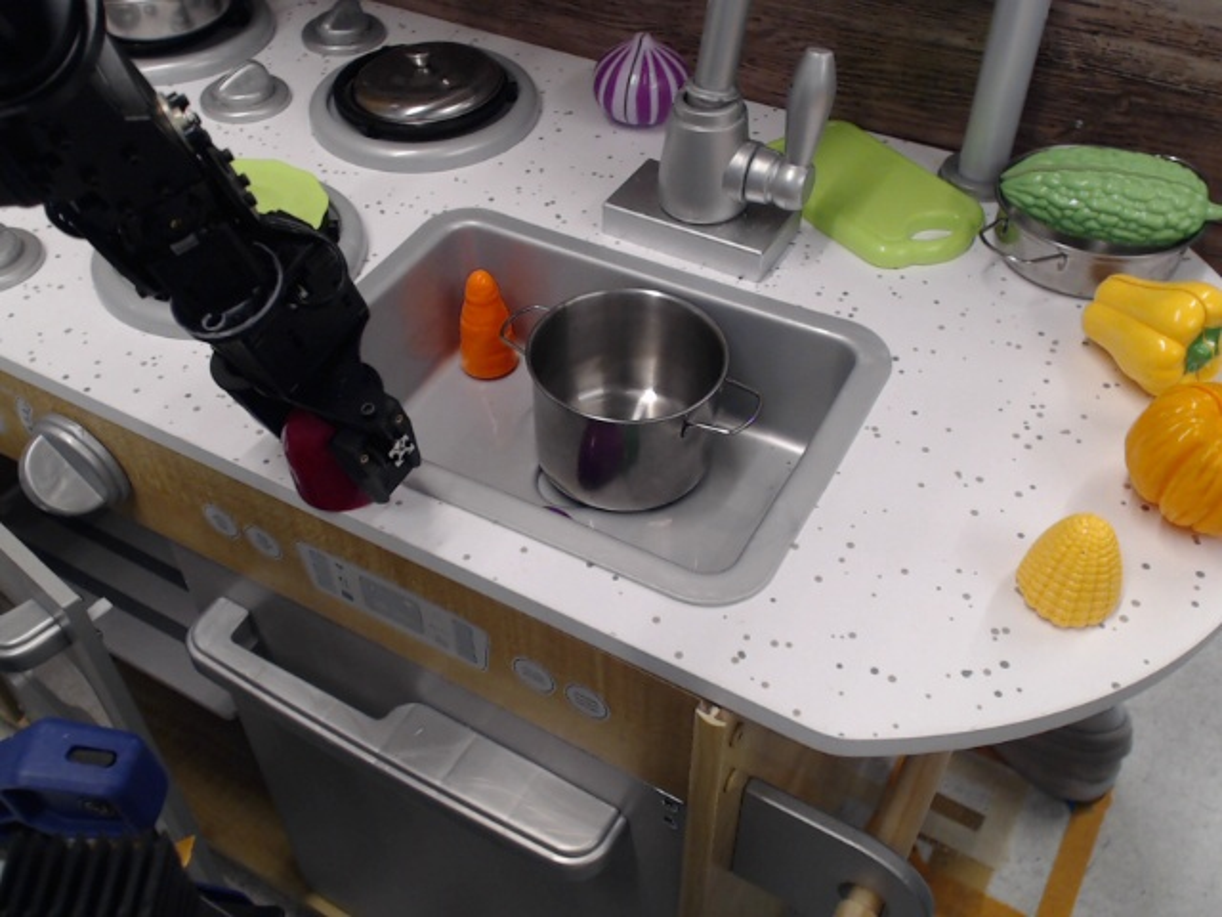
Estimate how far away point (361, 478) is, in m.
0.44
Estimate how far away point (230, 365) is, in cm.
45.1
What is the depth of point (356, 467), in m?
0.43
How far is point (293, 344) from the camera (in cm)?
40.6
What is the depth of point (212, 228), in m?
0.35
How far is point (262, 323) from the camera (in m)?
0.38
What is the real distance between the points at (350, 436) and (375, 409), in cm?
2.0
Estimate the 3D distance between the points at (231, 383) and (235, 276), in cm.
8.9
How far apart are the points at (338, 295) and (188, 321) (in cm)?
5.4
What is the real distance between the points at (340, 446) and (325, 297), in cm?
5.4
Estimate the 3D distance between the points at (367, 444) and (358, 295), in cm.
5.4
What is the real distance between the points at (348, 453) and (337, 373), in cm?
2.9
